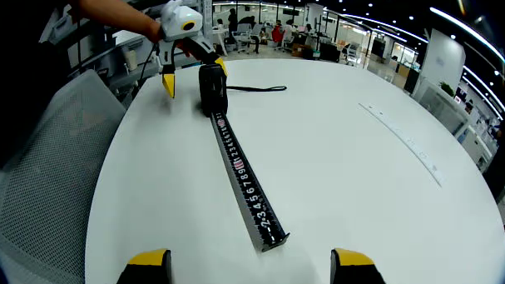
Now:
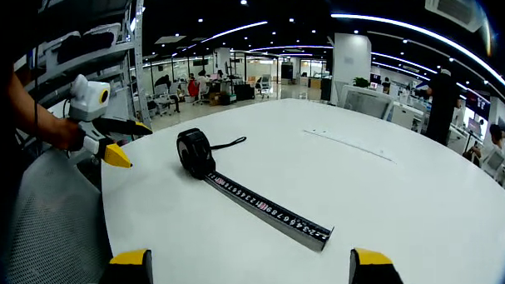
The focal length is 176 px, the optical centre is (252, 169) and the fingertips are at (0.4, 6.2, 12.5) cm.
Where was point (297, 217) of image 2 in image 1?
[262, 195]
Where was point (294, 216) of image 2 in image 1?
[260, 193]
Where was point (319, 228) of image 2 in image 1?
[275, 223]
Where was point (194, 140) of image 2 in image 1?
[217, 75]
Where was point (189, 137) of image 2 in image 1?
[213, 70]
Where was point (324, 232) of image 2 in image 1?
[278, 232]
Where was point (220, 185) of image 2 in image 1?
[219, 127]
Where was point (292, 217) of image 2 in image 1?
[257, 192]
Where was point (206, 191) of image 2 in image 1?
[204, 130]
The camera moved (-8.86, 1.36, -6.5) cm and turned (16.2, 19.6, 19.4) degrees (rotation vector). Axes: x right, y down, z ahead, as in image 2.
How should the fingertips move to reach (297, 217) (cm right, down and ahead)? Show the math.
Same point in image 1: (262, 195)
Lens distortion: small
Corrected for the turn = (262, 195) rotated by (-16.2, -19.6, -19.4) degrees = (218, 256)
Parallax in x = 218 - 297 = -79 px
Pixels from centre = 218 - 252 = -34 px
Depth = (focal length × move right - pixels from centre × move ahead) / parallax = (176 × (-8.86) - (-34) × (-6.5)) / (-79) = (-1559.36 - 221) / (-79) = -1780.36 / (-79) = 22.5 cm
Right of the camera ≈ 6.1 cm
Down from the camera ≈ 6.5 cm
From the fingertips = (right, down, depth) - fingertips = (6.1, 6.5, 22.5) - (0.4, 6.2, 12.5) = (5.7, 0.3, 10.0) cm
Between the fingers? no
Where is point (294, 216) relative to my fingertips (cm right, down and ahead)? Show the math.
Same point in image 1: (260, 193)
Lens distortion: small
Corrected for the turn = (260, 193) rotated by (-16.2, -19.6, -19.4) degrees = (215, 255)
Parallax in x = 215 - 294 = -79 px
Pixels from centre = 215 - 252 = -37 px
Depth = (focal length × move right - pixels from centre × move ahead) / parallax = (176 × (-8.86) - (-37) × (-6.5)) / (-79) = (-1559.36 - 240.5) / (-79) = -1799.86 / (-79) = 22.8 cm
Right of the camera ≈ 5.8 cm
Down from the camera ≈ 6.5 cm
From the fingertips = (right, down, depth) - fingertips = (5.8, 6.5, 22.8) - (0.4, 6.2, 12.5) = (5.4, 0.3, 10.3) cm
Between the fingers? no
